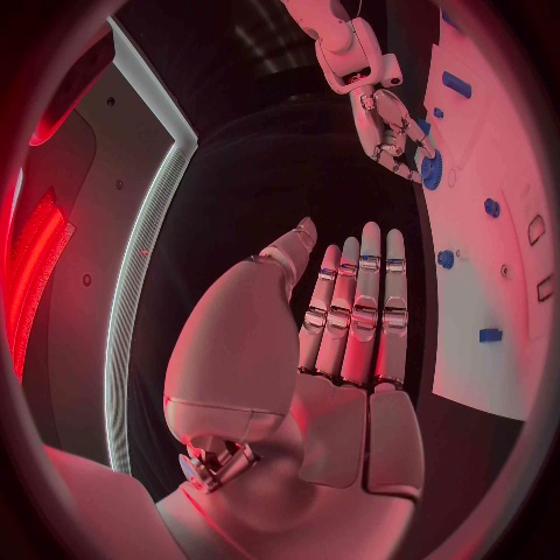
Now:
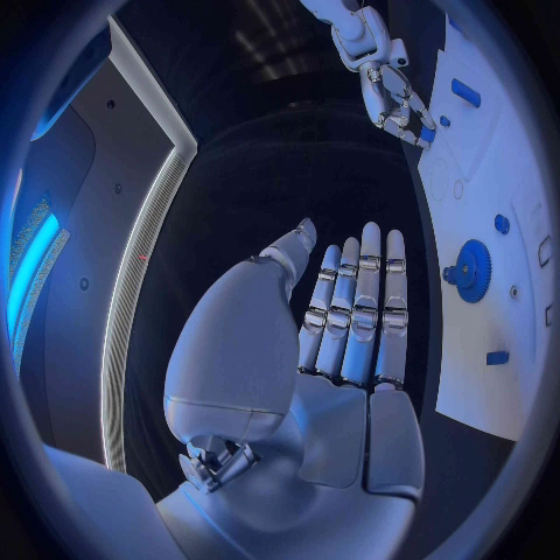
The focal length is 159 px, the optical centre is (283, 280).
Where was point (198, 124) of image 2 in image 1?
[198, 119]
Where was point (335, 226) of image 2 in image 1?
[335, 222]
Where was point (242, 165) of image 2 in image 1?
[242, 158]
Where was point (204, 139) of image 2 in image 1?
[205, 133]
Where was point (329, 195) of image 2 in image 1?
[329, 188]
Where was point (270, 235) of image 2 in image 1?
[270, 229]
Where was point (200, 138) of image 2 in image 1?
[200, 132]
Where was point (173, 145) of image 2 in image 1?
[173, 140]
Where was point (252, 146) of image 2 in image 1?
[253, 140]
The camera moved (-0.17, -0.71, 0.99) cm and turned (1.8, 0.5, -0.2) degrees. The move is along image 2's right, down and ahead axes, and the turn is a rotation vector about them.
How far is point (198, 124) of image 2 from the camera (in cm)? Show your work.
Match in image 1: (198, 119)
Lens distortion: too large to triangulate
Estimated depth: about 114.2 cm
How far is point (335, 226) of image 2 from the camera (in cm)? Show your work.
Match in image 1: (335, 222)
Lens distortion: too large to triangulate
Estimated depth: about 53.1 cm
